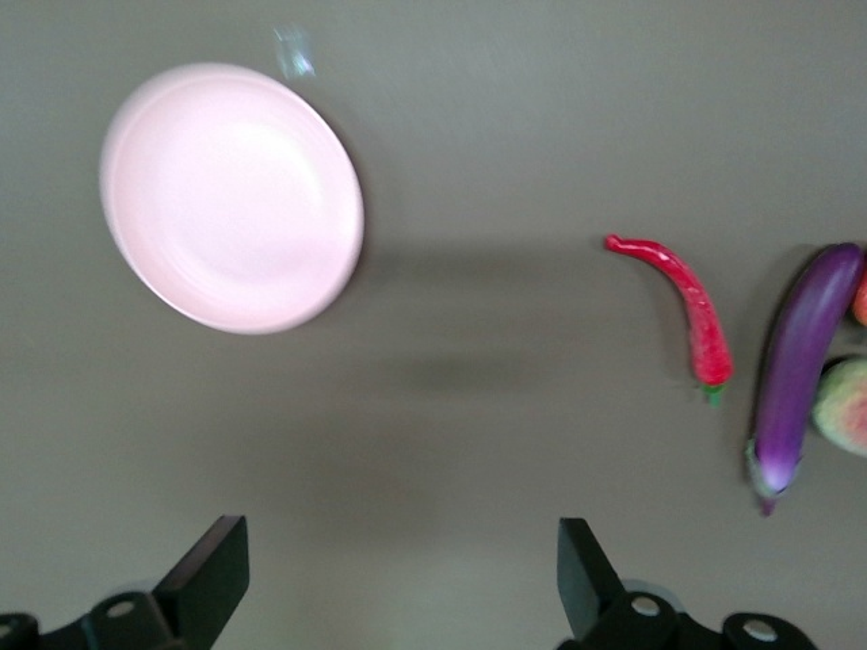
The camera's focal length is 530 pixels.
The physical length of the purple eggplant comes to roughly 9 inches.
Going straight from the pink plate @ 230,183 to the red chili pepper @ 711,359 covers 16 inches.
Measured from the camera, the pink plate is 16 inches away.
